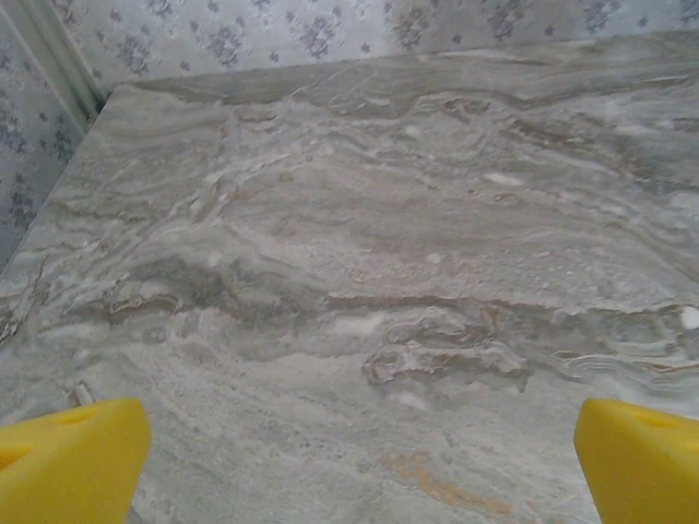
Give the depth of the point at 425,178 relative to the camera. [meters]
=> 0.393 m
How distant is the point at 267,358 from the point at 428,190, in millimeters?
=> 203 mm
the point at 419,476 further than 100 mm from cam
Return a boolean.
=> true
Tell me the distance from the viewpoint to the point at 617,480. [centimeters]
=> 8.0 cm
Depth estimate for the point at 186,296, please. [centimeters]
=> 32.8 cm
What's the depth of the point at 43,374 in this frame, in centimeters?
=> 29.4 cm
